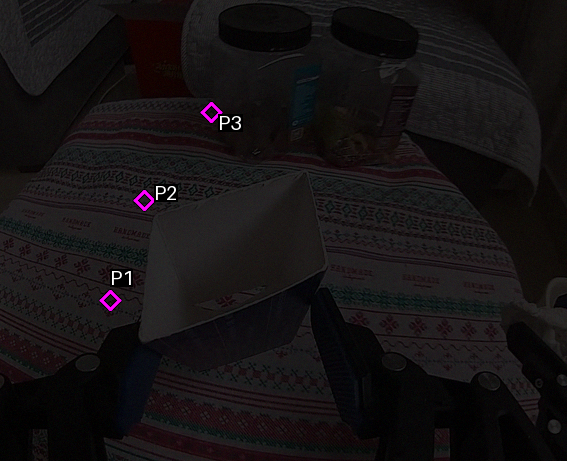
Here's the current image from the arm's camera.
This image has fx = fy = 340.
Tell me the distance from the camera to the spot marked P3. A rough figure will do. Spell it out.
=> forty-two centimetres
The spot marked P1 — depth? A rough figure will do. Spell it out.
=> twenty-six centimetres
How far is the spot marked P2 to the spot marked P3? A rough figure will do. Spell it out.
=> sixteen centimetres
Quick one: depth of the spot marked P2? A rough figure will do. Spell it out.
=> thirty-three centimetres
